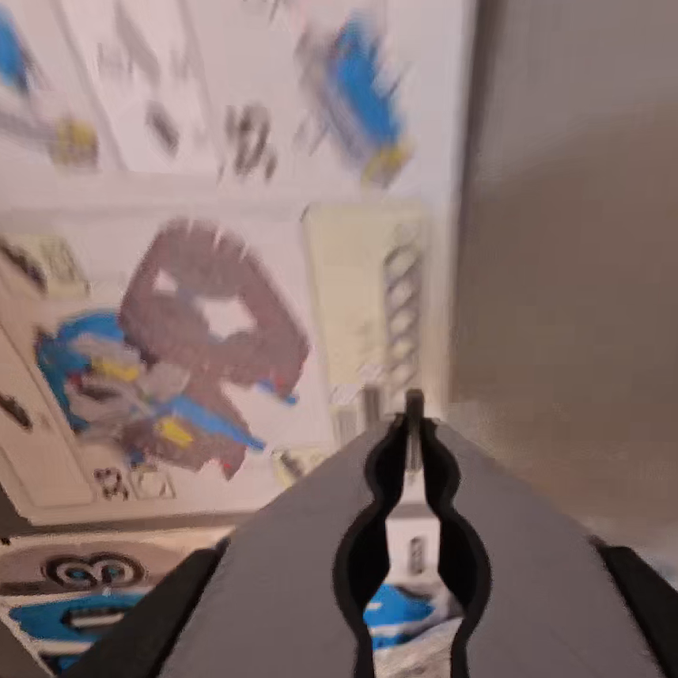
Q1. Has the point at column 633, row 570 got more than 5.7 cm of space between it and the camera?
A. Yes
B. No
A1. A.

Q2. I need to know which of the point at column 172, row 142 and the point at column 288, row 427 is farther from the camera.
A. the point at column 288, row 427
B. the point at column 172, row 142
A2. A.

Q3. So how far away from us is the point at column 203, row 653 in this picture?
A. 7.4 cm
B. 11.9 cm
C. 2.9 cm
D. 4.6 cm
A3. A.

